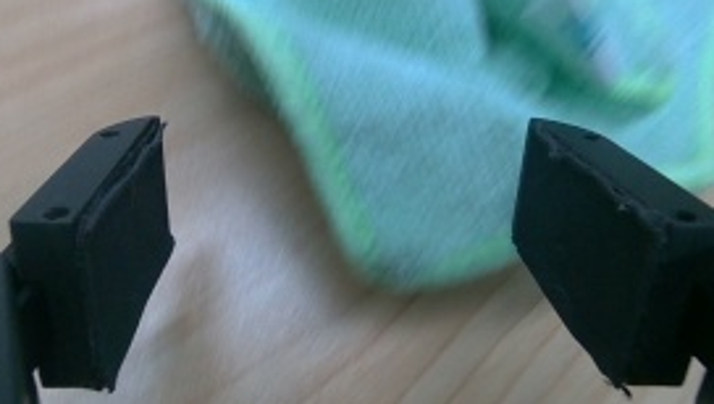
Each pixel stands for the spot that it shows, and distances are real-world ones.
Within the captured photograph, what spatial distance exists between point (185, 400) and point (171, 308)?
0.063 feet

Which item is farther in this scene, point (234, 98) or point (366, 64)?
point (234, 98)

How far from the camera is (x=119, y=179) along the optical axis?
0.083m

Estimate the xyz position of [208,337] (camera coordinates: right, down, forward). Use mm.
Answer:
(-32, 29, 121)

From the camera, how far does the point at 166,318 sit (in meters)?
0.122

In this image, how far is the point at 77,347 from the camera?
74mm

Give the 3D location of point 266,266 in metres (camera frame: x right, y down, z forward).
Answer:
(-0.021, 0.014, 0.129)

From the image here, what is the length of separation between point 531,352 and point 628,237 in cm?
5.7

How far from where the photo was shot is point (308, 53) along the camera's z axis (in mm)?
123

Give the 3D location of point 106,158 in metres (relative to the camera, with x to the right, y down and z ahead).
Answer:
(-0.038, -0.007, 0.084)

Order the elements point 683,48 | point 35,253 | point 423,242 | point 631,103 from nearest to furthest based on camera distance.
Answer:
point 35,253 < point 423,242 < point 631,103 < point 683,48

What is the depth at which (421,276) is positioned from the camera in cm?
12.0

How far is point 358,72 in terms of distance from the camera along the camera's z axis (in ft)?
0.398

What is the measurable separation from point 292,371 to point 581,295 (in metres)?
0.060

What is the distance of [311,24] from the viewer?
13.0 cm

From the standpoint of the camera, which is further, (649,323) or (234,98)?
(234,98)

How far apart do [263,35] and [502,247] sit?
68mm

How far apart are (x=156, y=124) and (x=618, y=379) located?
0.271ft

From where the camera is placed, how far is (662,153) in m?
0.139

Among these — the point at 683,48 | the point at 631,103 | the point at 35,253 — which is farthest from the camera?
the point at 683,48

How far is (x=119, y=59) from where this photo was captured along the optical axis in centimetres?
14.4

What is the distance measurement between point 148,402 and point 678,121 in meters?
0.140

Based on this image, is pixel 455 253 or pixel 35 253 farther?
pixel 455 253
